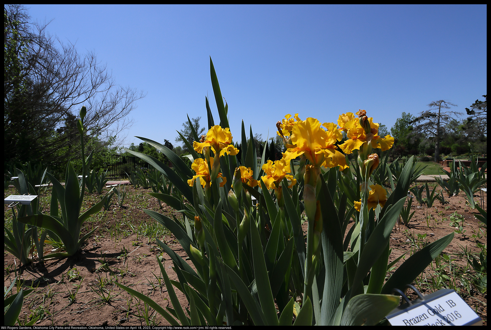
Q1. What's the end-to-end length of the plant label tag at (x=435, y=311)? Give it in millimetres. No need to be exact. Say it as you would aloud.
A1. Ninety-nine millimetres.

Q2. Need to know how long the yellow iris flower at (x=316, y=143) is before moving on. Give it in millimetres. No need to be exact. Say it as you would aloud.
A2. Eighty-six millimetres.

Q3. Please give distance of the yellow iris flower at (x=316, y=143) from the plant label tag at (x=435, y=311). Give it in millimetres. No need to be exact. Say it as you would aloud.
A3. Two hundred thirty-nine millimetres.

